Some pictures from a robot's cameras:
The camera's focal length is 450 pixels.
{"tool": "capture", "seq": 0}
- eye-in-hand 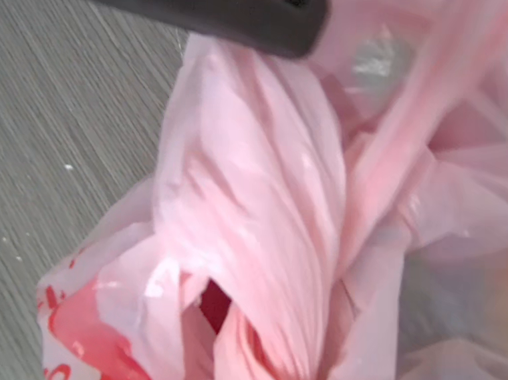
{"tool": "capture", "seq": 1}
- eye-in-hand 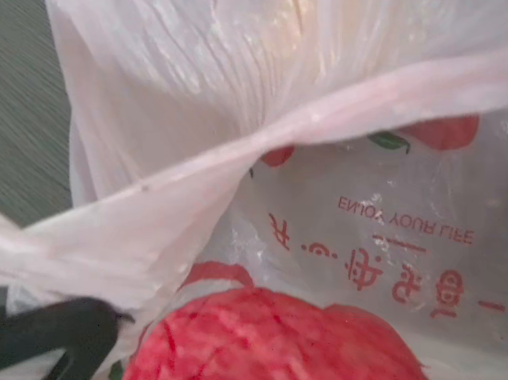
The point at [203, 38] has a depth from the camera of 13.8 cm.
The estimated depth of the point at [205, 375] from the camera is 7.7 cm.
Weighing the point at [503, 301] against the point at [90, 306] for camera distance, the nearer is the point at [90, 306].
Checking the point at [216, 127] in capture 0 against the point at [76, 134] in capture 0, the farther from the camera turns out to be the point at [76, 134] in capture 0.
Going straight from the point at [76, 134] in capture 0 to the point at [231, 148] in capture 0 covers 16.9 cm.
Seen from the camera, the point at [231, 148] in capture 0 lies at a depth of 9.3 cm.
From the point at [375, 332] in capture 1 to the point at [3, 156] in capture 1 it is 31.9 cm.
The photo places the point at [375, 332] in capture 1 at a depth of 8.1 cm.
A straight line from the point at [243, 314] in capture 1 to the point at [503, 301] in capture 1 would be 15.6 cm long.
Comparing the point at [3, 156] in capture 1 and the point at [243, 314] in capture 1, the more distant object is the point at [3, 156] in capture 1.
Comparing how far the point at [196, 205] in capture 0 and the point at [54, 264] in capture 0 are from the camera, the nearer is the point at [196, 205] in capture 0.
